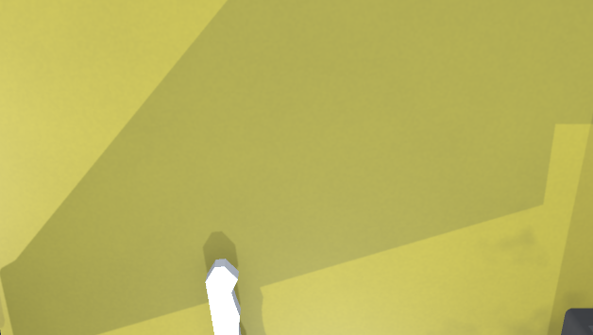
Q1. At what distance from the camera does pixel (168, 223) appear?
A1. 118 millimeters

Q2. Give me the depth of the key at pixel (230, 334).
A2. 124 millimeters

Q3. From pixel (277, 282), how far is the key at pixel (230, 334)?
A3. 14 millimeters

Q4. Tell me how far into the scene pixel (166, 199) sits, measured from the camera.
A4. 116 millimeters

